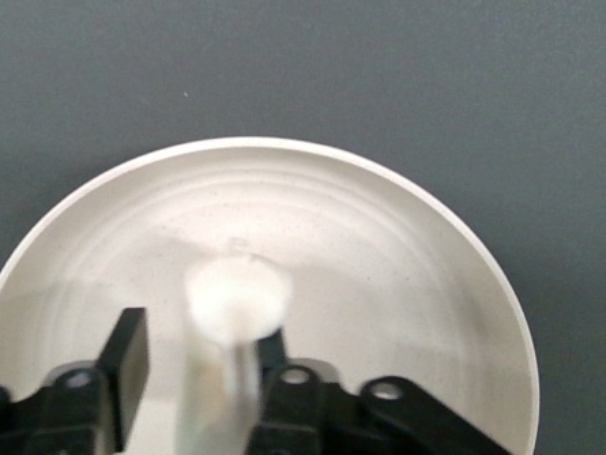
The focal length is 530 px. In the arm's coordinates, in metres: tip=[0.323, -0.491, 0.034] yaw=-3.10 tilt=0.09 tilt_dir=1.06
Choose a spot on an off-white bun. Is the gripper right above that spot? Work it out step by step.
Off-white bun: pixel (237, 299)
Where the gripper would land: (201, 359)
Error right in the picture ≈ 0.011 m
Error up in the picture ≈ 0.020 m
Picture right, in the arm's axes = (cos(yaw), sin(yaw)) = (cos(-3.10), sin(-3.10)) = (-0.999, -0.042)
Picture up, in the arm's axes = (-sin(yaw), cos(yaw)) = (0.042, -0.999)
Move = error right × picture right + error up × picture up = 0.011 × (-0.999, -0.042) + 0.020 × (0.042, -0.999) = (-0.010, -0.020) m
New position = tip + move = (0.323, -0.491) + (-0.010, -0.020) = (0.313, -0.511) m
Distance to move = √((-0.010)² + (-0.020)²) = 0.022 m
Lined up (within 0.02 m)? 0.022 ≥ 0.02, so no
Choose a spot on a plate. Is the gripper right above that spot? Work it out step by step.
Plate: pixel (339, 210)
Where the gripper would land: (201, 359)
Error right in the picture ≈ 0.046 m
Error up in the picture ≈ 0.040 m
Picture right, in the arm's axes = (cos(yaw), sin(yaw)) = (cos(-3.10), sin(-3.10)) = (-0.999, -0.042)
Picture up, in the arm's axes = (-sin(yaw), cos(yaw)) = (0.042, -0.999)
Move = error right × picture right + error up × picture up = 0.046 × (-0.999, -0.042) + 0.040 × (0.042, -0.999) = (-0.044, -0.042) m
New position = tip + move = (0.323, -0.491) + (-0.044, -0.042) = (0.279, -0.533) m
Distance to move = √((-0.044)² + (-0.042)²) = 0.061 m
Lined up (within 0.02 m)? 0.061 ≥ 0.02, so no
